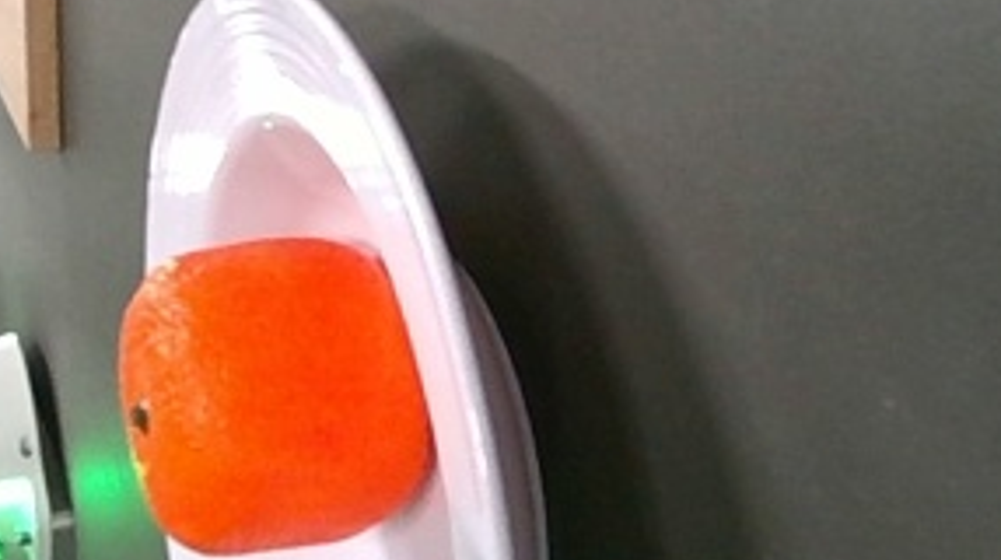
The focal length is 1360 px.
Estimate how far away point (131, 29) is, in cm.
52.8
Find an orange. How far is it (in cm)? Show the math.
Pixel: (281, 390)
Opposite edges: (245, 243), (301, 543)
Apparent size = √((301 - 245)² + (543 - 243)²) = 305 px
True size ≈ 6.0 cm
Depth = focal length · true size / apparent size = 1360 · 6.0 / 305 = 26.8 cm
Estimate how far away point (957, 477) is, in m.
0.160
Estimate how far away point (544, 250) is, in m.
0.246
